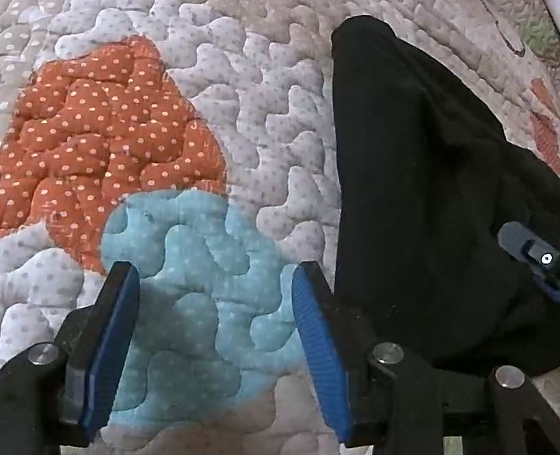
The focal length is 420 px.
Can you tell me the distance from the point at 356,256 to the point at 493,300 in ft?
0.269

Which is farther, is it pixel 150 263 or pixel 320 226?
pixel 320 226

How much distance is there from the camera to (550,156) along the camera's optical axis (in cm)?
41.8

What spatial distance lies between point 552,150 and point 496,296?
36.3 centimetres

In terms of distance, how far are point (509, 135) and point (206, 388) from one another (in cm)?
38.6

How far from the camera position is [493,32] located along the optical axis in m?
0.443

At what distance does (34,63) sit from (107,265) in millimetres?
85

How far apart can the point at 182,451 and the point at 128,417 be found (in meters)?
0.021

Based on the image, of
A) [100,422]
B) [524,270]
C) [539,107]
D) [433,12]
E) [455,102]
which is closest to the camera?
[100,422]

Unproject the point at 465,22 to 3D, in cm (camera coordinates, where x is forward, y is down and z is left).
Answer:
(39.3, -21.2, -21.3)

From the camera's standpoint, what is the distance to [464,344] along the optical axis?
0.523 ft

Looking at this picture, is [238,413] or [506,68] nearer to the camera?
[238,413]

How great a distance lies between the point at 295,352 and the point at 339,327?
63 millimetres

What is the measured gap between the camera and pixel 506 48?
45.3 cm

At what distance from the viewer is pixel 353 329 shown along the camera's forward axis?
0.309ft

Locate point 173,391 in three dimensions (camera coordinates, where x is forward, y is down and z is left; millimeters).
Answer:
(122, 52, 31)

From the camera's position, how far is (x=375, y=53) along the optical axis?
189mm

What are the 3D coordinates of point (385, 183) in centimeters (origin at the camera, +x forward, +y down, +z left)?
(16.4, -1.6, -4.2)

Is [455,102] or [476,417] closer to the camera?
[476,417]

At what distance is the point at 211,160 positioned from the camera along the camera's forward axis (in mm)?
155

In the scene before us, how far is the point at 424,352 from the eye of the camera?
15.1cm

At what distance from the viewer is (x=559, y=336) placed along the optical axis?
0.754ft

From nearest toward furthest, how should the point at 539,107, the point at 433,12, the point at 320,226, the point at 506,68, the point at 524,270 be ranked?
the point at 320,226 < the point at 524,270 < the point at 433,12 < the point at 506,68 < the point at 539,107
